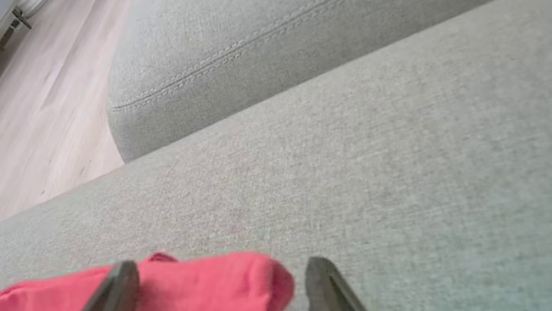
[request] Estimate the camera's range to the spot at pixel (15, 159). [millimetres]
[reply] 1427mm from the camera.
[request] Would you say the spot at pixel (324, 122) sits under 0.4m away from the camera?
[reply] Yep
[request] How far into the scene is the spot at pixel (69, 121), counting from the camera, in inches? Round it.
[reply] Somewhere near 54in.
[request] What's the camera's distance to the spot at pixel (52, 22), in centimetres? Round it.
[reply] The spot at pixel (52, 22) sits about 239cm away.
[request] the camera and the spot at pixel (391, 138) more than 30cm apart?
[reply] Nope
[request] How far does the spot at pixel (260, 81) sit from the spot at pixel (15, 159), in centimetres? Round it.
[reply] ~141cm
